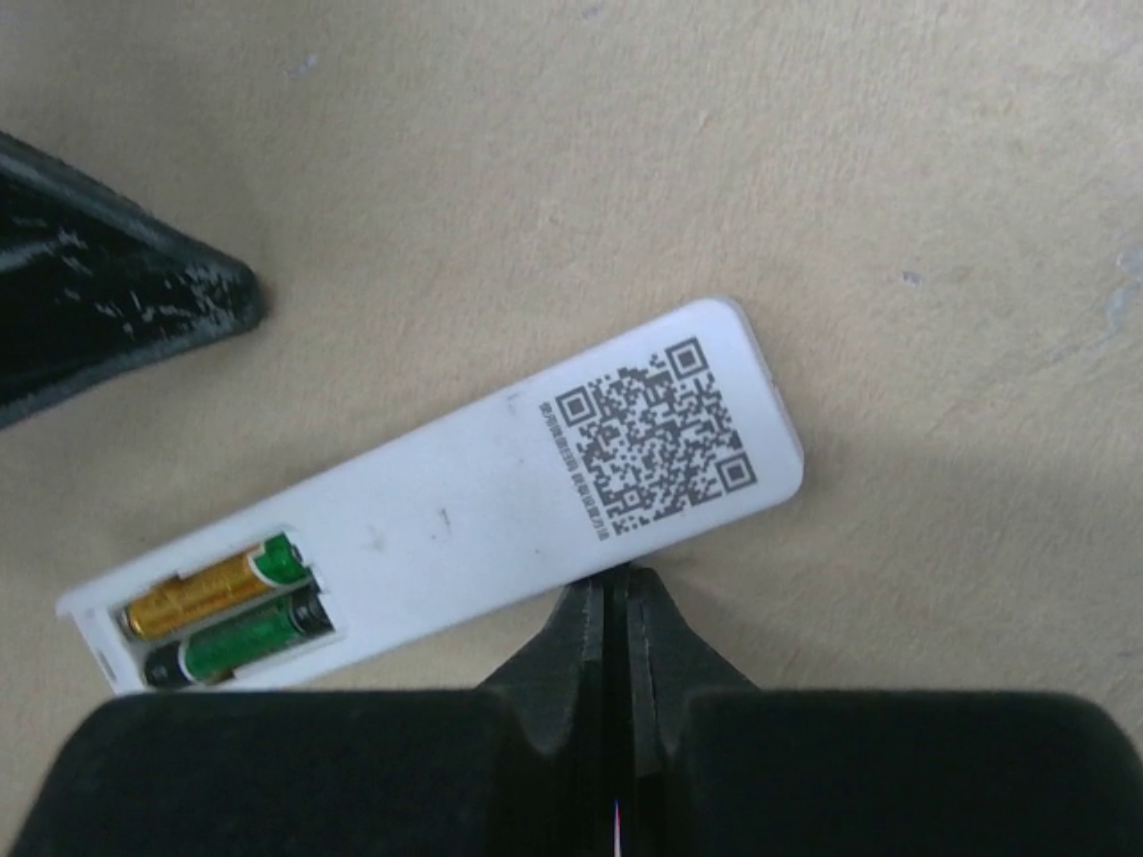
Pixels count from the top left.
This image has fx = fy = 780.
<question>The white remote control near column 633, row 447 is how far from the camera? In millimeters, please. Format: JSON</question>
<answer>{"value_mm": 126}</answer>
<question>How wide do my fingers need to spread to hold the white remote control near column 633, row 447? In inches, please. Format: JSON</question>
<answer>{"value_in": 1.3}</answer>
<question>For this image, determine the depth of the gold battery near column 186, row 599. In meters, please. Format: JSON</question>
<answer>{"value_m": 0.149}</answer>
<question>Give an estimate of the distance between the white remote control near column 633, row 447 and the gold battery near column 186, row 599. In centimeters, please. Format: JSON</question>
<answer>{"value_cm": 9.4}</answer>
